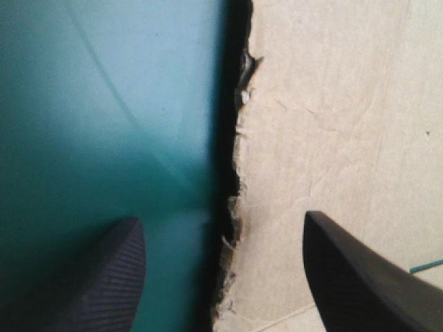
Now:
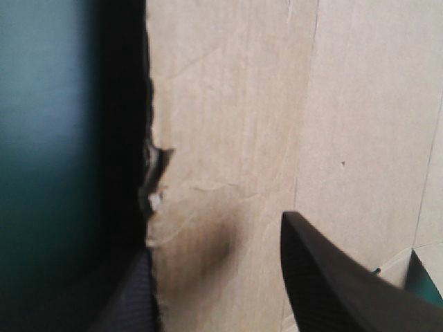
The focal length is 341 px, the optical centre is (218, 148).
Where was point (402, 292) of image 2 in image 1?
on the gripper
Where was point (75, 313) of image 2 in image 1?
on the gripper
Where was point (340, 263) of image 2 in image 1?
on the gripper
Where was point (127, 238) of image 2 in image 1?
on the gripper
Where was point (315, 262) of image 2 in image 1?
on the gripper
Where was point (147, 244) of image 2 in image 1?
on the gripper
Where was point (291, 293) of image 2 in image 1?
on the gripper
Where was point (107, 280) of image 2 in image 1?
on the gripper
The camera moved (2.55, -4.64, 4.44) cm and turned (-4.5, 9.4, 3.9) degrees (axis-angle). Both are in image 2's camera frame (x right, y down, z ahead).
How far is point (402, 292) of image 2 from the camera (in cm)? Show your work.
In image 1: it moves with the camera, so can't triangulate
Depth ≈ 7.1 cm
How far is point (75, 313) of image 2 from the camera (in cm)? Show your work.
In image 1: it moves with the camera, so can't triangulate
Depth ≈ 6.5 cm
